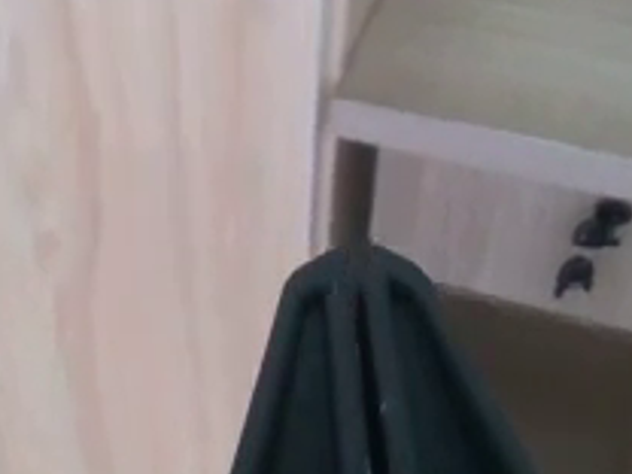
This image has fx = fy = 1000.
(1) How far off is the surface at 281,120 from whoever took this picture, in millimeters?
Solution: It's 582 millimeters away.
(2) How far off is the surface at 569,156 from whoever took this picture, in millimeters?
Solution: It's 557 millimeters away.
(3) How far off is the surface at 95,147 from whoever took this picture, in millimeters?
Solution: It's 627 millimeters away.
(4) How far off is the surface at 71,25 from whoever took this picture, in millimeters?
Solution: It's 564 millimeters away.
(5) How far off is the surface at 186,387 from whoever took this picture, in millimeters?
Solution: It's 800 millimeters away.
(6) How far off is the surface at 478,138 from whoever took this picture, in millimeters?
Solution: It's 563 millimeters away.
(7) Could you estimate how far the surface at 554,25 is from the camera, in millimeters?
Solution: 631 millimeters.
